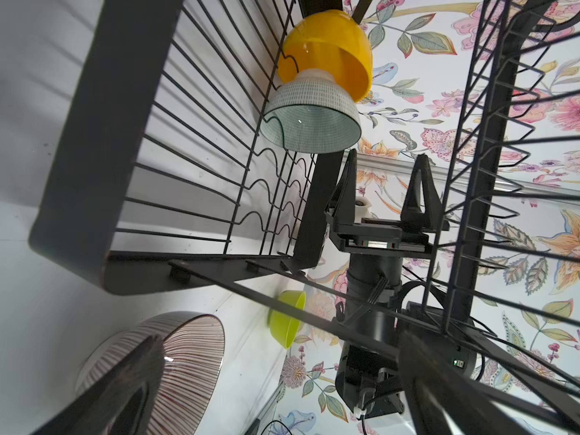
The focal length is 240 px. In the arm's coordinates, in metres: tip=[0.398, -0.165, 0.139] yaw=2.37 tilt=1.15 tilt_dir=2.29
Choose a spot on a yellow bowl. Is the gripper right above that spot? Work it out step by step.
Yellow bowl: pixel (318, 38)
Going straight down, the gripper lands at: (69, 257)
Offset right in the picture ≈ 0.224 m
Offset up in the picture ≈ 0.106 m
Picture right, in the arm's axes = (cos(yaw), sin(yaw)) = (cos(2.37), sin(2.37)) = (-0.717, 0.697)
Picture up, in the arm's axes = (-sin(yaw), cos(yaw)) = (-0.697, -0.717)
Move = offset right × picture right + offset up × picture up = 0.224 × (-0.717, 0.697) + 0.106 × (-0.697, -0.717) = (-0.234, 0.080) m
Target = tip + move = (0.398, -0.165) + (-0.234, 0.080) = (0.164, -0.085) m
Length of the move = √((-0.234)² + 0.080²) = 0.247 m
Lined up (within 0.02 m)? 0.247 ≥ 0.02, so no
